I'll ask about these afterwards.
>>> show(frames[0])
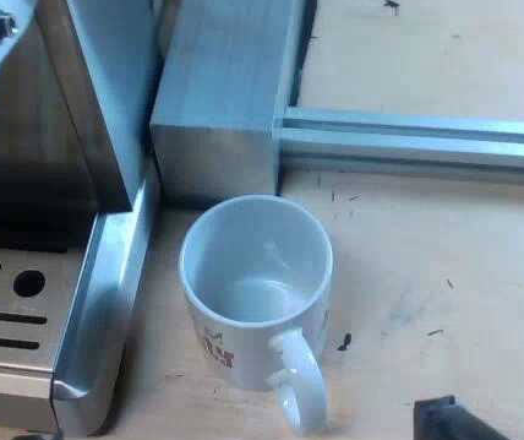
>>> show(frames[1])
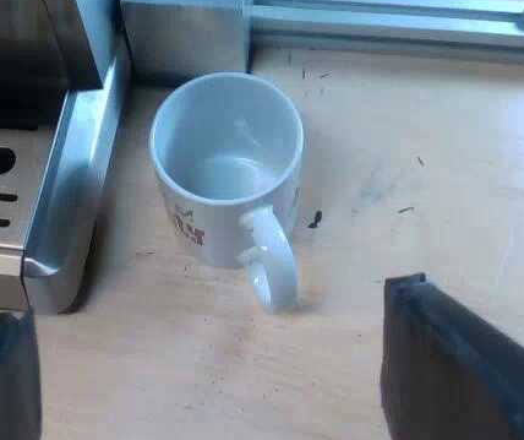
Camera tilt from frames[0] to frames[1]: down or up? down
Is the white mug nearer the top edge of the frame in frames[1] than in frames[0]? yes
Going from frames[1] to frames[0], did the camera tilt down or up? up
